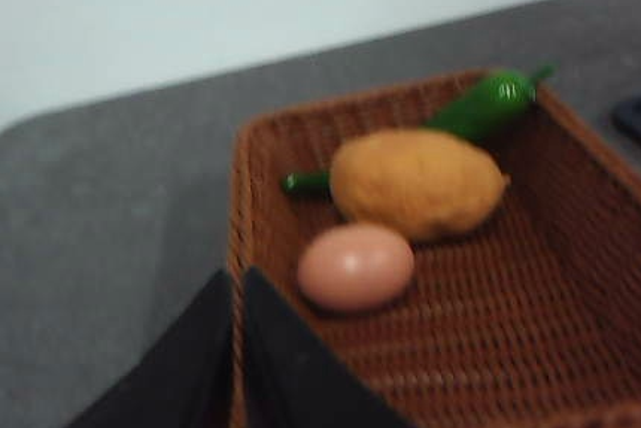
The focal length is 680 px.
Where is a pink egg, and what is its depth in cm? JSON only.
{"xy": [357, 267], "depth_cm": 33.1}
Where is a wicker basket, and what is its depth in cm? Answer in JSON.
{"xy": [585, 245], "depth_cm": 33.3}
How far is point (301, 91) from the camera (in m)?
0.662
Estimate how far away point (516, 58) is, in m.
0.620
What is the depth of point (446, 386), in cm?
29.8
